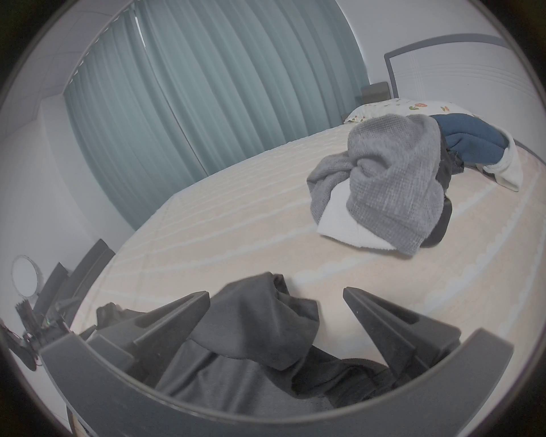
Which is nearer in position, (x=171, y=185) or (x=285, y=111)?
(x=285, y=111)

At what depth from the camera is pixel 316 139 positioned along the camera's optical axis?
2.317ft

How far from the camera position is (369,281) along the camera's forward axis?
0.400 feet

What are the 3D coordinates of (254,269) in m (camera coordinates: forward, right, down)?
(0.191, -0.024, 0.068)

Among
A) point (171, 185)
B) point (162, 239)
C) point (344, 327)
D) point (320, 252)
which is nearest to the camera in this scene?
point (344, 327)

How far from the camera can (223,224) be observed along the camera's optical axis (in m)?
0.33

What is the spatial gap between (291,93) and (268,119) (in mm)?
280

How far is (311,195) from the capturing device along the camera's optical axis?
0.26 metres

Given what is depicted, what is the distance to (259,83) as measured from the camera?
34.59 inches

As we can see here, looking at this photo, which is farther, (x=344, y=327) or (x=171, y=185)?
(x=171, y=185)

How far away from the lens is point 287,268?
0.17 m

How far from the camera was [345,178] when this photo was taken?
20.8 centimetres

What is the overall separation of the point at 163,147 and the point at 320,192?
1619 mm

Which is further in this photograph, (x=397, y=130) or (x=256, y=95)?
(x=256, y=95)

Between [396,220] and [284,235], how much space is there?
0.495 ft

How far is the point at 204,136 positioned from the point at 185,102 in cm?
35.8

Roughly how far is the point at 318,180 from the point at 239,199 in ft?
0.77

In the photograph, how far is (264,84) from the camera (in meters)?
0.89

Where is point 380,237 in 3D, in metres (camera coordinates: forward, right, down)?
(0.121, 0.103, 0.018)

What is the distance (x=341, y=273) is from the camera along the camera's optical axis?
0.465 feet

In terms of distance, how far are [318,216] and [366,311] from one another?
15.4 cm

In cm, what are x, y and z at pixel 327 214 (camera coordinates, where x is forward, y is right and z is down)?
(17.6, 6.8, -0.6)

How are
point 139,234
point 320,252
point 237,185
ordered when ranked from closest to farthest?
point 320,252 → point 237,185 → point 139,234
